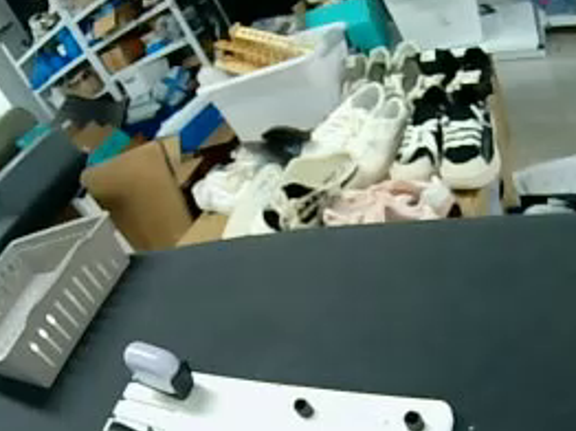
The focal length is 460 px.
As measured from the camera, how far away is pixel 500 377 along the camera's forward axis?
0.859ft

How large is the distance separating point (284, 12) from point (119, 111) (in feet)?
5.405

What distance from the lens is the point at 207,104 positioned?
2355 millimetres

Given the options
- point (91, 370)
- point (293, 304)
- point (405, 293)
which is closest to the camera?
point (405, 293)

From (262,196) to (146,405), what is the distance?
0.693 metres

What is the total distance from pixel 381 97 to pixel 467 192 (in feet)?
1.161

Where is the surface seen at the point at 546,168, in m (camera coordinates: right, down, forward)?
(0.924, -0.210, 1.501)

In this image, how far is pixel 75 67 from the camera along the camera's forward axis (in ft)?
13.646

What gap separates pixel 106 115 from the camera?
3.934 m

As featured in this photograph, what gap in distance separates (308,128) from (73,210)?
89.6 cm

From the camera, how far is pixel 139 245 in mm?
1790

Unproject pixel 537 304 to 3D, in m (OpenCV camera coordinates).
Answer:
(0.178, 0.057, 0.292)

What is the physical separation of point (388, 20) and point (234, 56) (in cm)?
52.8

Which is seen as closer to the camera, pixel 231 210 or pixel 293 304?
pixel 293 304

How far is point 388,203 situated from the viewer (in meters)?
0.735

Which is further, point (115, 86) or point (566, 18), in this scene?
point (115, 86)

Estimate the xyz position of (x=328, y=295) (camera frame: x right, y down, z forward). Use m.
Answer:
(0.035, 0.069, 0.395)

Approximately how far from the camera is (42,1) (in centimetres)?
414.4

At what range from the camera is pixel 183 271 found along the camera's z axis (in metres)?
0.539

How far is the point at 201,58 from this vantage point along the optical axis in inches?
140.46

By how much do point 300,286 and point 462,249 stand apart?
14.9cm

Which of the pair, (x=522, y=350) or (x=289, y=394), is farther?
(x=289, y=394)

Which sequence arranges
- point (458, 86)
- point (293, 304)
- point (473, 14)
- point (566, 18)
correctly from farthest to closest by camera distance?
point (566, 18), point (473, 14), point (458, 86), point (293, 304)
